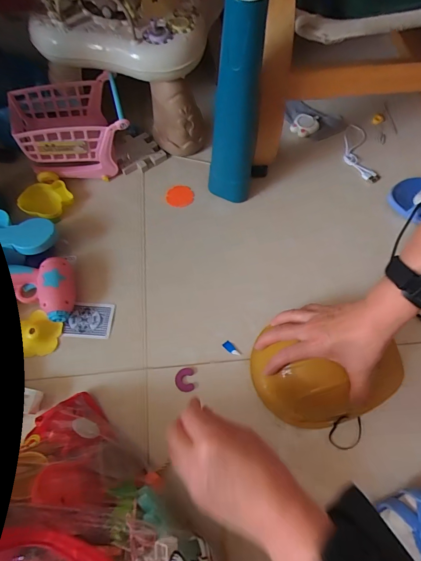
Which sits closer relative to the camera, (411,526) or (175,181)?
(411,526)

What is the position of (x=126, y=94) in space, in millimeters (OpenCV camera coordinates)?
(-152, -338, 623)

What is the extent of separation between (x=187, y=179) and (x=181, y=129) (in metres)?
0.087

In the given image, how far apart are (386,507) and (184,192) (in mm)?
554

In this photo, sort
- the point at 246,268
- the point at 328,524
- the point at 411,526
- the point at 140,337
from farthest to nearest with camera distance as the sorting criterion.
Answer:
the point at 246,268 > the point at 140,337 > the point at 411,526 > the point at 328,524

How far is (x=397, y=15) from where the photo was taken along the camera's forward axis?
409mm

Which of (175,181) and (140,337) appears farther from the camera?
(175,181)

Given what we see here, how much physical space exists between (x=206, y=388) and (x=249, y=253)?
9.40 inches

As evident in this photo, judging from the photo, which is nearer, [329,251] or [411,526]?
[411,526]

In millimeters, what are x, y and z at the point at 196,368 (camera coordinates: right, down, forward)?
(-20, 129, 500)

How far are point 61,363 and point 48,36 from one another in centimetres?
49.9

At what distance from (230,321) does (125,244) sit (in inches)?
8.80

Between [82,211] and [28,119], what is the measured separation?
0.568 feet

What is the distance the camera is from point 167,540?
300 mm

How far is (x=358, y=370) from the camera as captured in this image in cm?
40.6

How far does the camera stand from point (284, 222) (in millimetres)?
619

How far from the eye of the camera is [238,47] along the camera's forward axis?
0.375 metres

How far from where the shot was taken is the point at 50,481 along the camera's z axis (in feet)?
1.090

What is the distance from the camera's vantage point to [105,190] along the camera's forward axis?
2.104ft

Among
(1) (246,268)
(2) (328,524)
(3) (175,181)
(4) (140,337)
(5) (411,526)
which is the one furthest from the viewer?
(3) (175,181)

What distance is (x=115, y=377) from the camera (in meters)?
0.499

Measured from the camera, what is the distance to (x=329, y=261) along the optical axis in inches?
23.04

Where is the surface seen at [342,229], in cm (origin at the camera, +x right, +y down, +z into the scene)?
(23.6, -9.1, 60.9)
